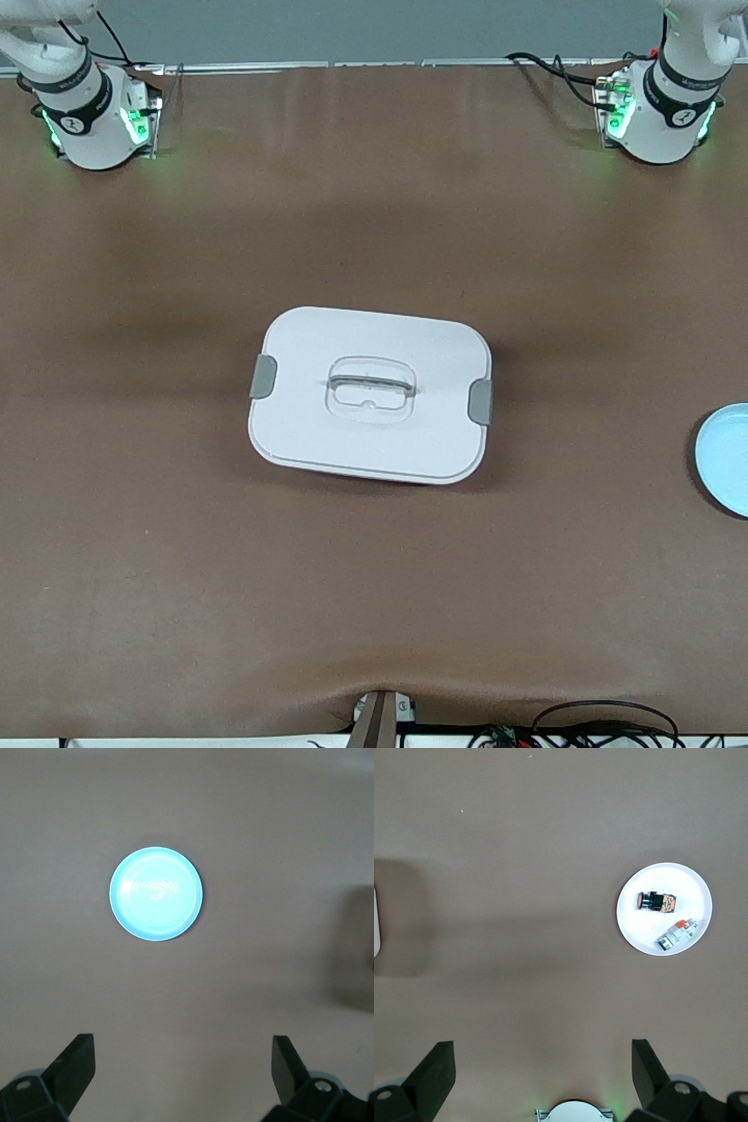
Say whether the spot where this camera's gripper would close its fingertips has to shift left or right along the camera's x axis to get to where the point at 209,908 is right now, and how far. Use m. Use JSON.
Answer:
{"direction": "right", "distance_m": 0.048}

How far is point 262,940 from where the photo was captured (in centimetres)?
61.2

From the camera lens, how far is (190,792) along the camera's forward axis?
1.976 ft

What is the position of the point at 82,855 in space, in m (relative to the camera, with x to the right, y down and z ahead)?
(-0.214, -0.163, 0.629)

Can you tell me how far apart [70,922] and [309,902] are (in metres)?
0.493

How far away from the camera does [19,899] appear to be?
64.7 cm

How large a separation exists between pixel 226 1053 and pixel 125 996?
24.7 centimetres

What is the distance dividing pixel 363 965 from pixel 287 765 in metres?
0.431

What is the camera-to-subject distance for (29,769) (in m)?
0.625

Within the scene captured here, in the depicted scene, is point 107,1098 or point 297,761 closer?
point 297,761

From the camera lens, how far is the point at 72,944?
0.645 metres

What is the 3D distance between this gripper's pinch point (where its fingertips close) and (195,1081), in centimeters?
54.3

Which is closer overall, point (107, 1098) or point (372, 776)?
point (372, 776)

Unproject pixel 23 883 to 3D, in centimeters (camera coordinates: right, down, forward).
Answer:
(-34.1, -10.6, 64.4)

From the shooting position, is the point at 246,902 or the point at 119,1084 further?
the point at 119,1084

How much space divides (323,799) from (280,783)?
0.297 ft

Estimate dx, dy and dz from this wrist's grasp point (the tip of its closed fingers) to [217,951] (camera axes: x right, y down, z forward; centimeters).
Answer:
(6.4, -2.9, 45.7)

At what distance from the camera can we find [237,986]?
2.044 ft

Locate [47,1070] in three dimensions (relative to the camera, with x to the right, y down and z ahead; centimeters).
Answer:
(-5.4, 5.3, 12.0)

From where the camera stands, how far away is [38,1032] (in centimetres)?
66.6

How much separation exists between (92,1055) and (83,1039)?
1.4cm

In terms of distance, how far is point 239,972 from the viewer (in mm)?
621

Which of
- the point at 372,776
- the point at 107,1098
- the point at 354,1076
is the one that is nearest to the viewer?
the point at 372,776

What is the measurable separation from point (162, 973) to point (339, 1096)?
54.7cm

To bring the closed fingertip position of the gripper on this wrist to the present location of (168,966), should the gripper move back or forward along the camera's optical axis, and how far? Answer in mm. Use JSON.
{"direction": "forward", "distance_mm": 468}

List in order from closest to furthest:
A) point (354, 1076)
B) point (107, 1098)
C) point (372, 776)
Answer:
point (372, 776) → point (354, 1076) → point (107, 1098)

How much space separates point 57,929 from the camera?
0.645 meters
